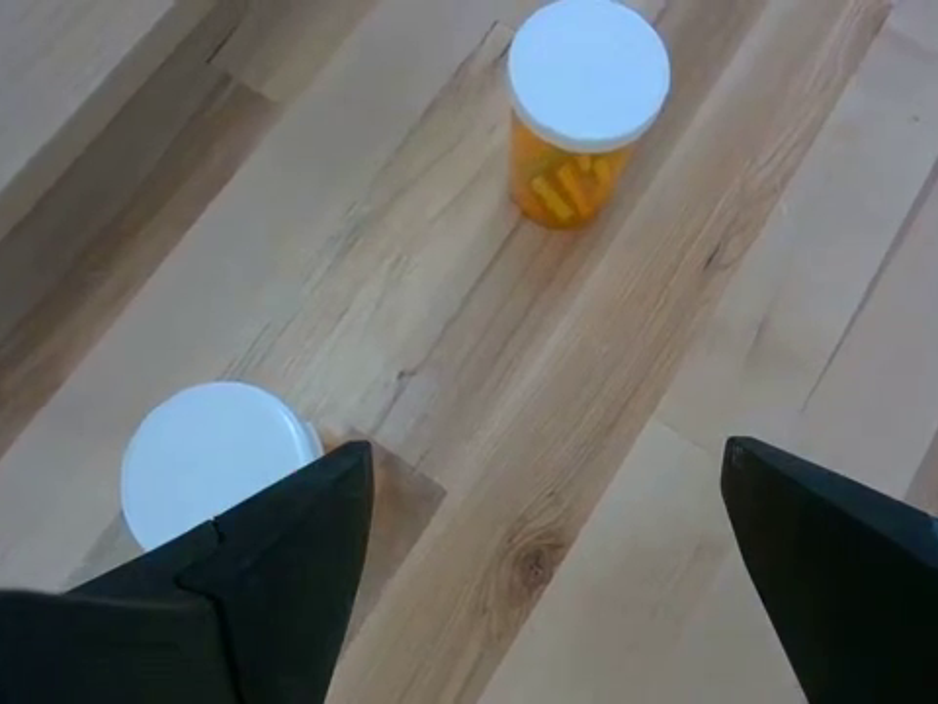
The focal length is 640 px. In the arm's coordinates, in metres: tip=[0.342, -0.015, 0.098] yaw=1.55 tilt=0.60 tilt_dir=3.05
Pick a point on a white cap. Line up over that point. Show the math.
White cap: pixel (587, 65)
Spot straight below the gripper: (505, 494)
Offset right in the image ≈ 0.018 m
Offset up in the image ≈ 0.112 m
Image right, in the arm's axes = (cos(yaw), sin(yaw)) = (cos(1.55), sin(1.55)) = (0.021, 1.000)
Image up, in the arm's axes = (-sin(yaw), cos(yaw)) = (-1.000, 0.021)
Move = offset right · image right + offset up · image up = 0.018 · (0.021, 1.000) + 0.112 · (-1.000, 0.021) = (-0.112, 0.020) m
Goal = tip + move = (0.342, -0.015) + (-0.112, 0.020) = (0.230, 0.005) m
Distance to move = √((-0.112)² + 0.020²) = 0.114 m
Already lined up (within 0.02 m)? 0.114 ≥ 0.02, so no
